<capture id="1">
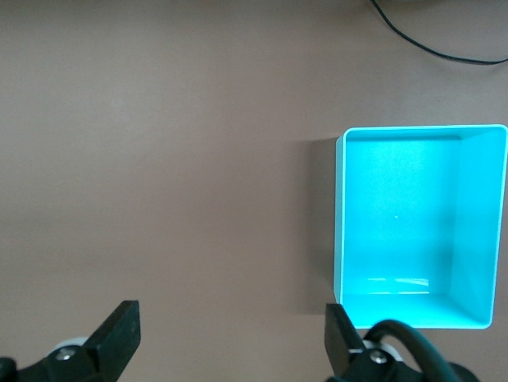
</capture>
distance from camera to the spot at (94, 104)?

22.9 inches

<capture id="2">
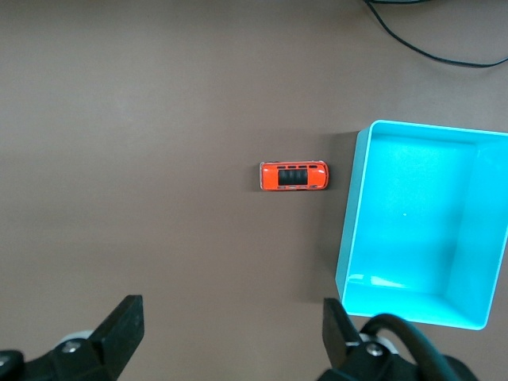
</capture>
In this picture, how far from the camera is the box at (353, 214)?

20.2 inches

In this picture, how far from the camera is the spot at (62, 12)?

22.0 inches

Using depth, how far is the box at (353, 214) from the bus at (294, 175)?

4.7 inches

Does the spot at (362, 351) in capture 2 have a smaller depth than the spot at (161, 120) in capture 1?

Yes

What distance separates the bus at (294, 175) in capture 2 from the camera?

20.7 inches

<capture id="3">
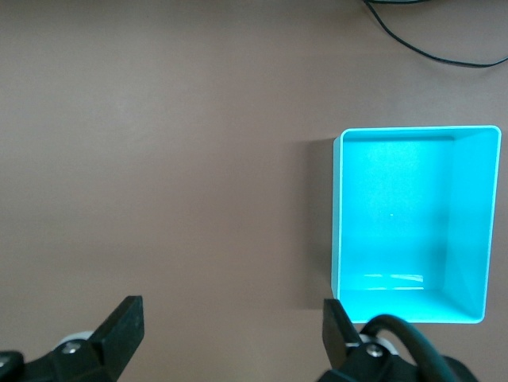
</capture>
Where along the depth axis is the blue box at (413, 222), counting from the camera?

22.7 inches

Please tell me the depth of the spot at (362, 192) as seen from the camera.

22.6 inches

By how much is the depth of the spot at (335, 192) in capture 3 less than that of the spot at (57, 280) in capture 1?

3.7 inches

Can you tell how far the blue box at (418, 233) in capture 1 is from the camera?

22.7 inches

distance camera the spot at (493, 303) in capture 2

23.3 inches

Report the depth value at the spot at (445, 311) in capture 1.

21.0 inches

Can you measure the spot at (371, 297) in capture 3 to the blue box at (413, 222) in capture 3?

6.3 inches

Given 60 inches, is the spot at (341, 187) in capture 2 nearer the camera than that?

Yes

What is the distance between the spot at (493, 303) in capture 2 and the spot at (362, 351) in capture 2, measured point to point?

26.3 inches

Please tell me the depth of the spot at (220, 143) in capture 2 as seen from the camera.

22.7 inches

